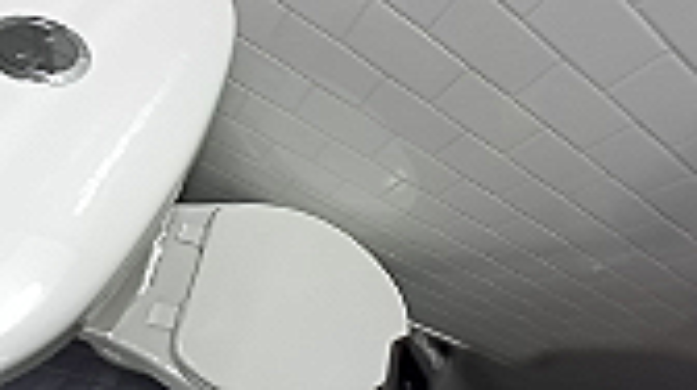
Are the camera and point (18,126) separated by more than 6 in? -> yes
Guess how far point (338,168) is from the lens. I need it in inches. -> The camera sees point (338,168) at a depth of 27.0 in.
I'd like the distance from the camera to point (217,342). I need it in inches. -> The depth of point (217,342) is 22.7 in.
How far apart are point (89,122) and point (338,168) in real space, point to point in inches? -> The real-world distance between point (89,122) and point (338,168) is approximately 18.6 in.
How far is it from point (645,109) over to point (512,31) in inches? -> As the crow flies, point (645,109) to point (512,31) is 8.7 in.
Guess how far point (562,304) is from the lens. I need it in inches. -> The camera's distance to point (562,304) comes out to 38.8 in.
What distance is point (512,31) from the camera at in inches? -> The distance from the camera to point (512,31) is 17.1 in.
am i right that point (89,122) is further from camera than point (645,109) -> no
